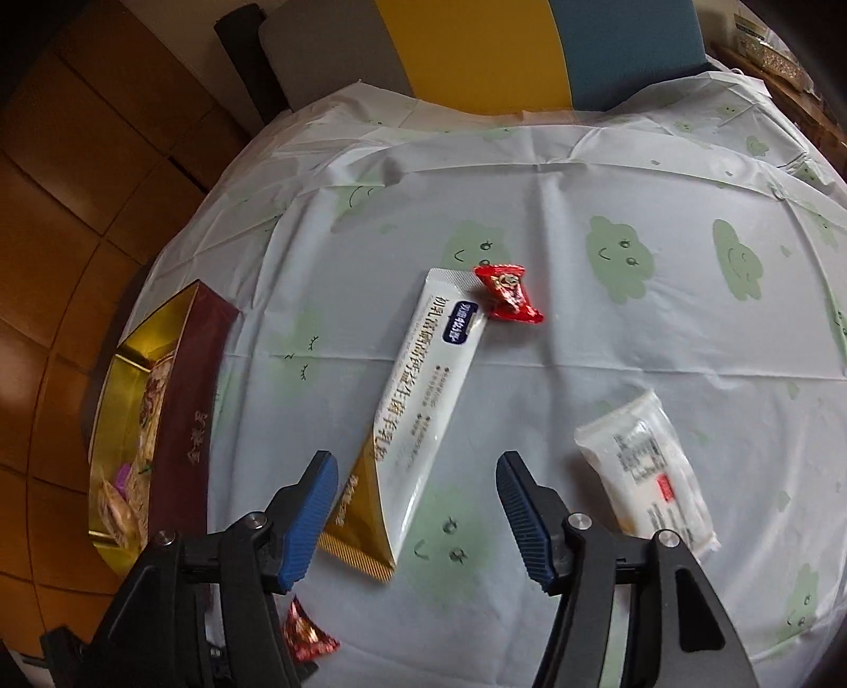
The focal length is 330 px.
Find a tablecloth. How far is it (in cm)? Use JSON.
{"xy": [582, 344], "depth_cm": 15.1}
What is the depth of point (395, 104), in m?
0.52
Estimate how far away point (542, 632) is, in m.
0.10
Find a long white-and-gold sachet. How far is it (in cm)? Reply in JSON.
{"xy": [419, 401], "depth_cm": 16.3}
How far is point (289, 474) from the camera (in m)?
0.18
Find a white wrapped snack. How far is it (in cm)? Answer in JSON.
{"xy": [645, 465], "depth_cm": 11.0}
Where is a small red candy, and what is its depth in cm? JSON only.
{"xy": [505, 292], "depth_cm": 16.2}
